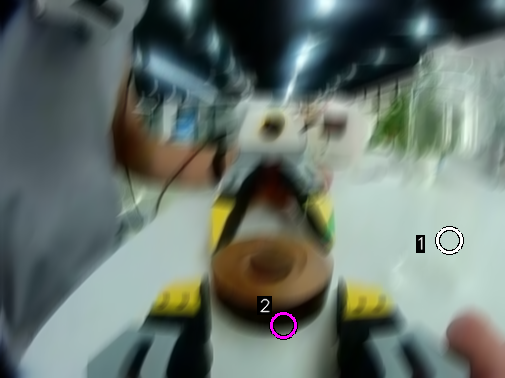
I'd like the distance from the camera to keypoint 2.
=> Keypoint 2 has a depth from the camera of 9.5 cm.
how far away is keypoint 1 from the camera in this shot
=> Keypoint 1 is at a depth of 15.7 cm.
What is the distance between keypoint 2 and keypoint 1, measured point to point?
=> The straight-line distance between keypoint 2 and keypoint 1 is 22.7 cm.
